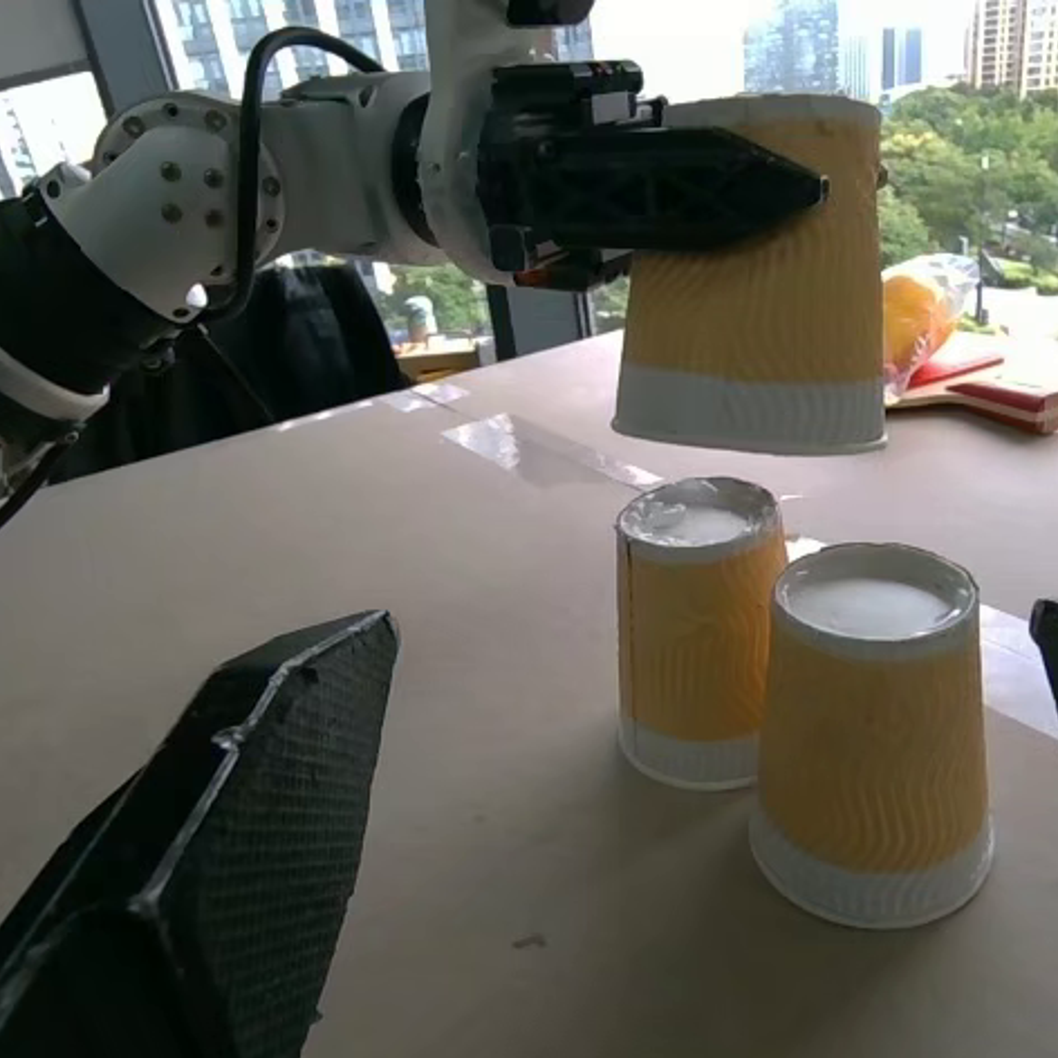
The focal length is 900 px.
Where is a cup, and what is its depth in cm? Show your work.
Location: (873, 834)
Edges: (871, 545), (871, 926)
Size in the image = 926 - 545 = 381 px
Physical size ≈ 10.2 cm
Distance from the camera = focal length * physical size / size in the image = 900 * 10.2 / 381 = 24.1 cm
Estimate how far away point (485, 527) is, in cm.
50.2
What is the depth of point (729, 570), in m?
0.271
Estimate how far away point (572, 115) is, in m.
0.258
